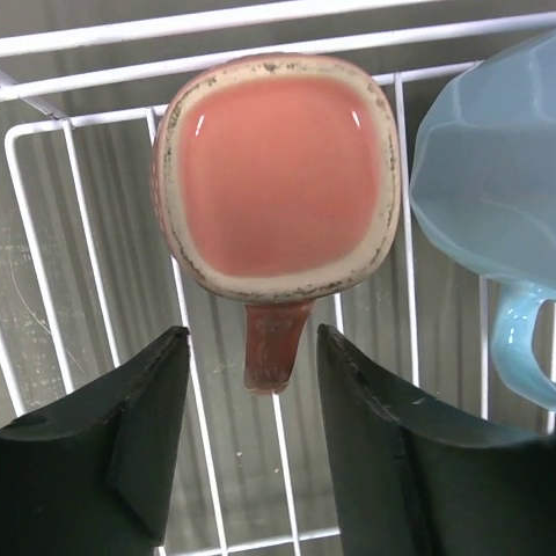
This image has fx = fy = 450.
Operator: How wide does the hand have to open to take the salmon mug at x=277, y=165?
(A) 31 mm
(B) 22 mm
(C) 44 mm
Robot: C
